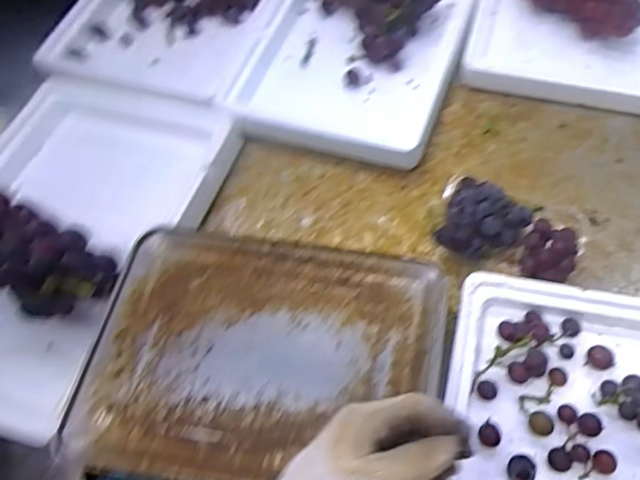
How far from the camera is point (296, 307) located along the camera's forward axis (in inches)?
21.72

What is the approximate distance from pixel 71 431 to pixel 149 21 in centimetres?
69.2

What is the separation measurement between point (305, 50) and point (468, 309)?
0.511m

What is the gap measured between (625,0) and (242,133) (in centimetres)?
58.1

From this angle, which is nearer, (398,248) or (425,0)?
(398,248)

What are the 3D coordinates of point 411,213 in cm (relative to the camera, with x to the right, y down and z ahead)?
(12.5, -3.6, 70.0)

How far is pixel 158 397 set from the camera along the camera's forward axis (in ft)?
1.792

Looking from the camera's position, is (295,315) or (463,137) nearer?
(295,315)

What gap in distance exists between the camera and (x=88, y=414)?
21.62 inches

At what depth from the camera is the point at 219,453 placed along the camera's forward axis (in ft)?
1.648

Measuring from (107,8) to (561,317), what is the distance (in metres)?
0.892

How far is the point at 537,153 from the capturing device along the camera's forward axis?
697 millimetres

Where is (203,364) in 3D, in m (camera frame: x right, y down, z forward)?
(-0.109, 0.125, 0.550)

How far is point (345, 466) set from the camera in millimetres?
307

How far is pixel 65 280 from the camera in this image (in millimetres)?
675

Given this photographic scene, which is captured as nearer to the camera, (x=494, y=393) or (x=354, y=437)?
(x=354, y=437)

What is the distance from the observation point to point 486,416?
533mm

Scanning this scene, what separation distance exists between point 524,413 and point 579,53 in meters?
0.560

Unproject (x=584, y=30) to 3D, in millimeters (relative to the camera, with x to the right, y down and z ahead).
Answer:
(412, -329, 765)

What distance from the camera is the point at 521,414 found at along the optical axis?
0.531m

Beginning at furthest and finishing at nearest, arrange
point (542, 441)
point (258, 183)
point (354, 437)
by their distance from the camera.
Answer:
1. point (258, 183)
2. point (542, 441)
3. point (354, 437)

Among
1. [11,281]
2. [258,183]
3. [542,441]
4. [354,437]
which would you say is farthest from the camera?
[258,183]

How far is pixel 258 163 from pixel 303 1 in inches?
12.52
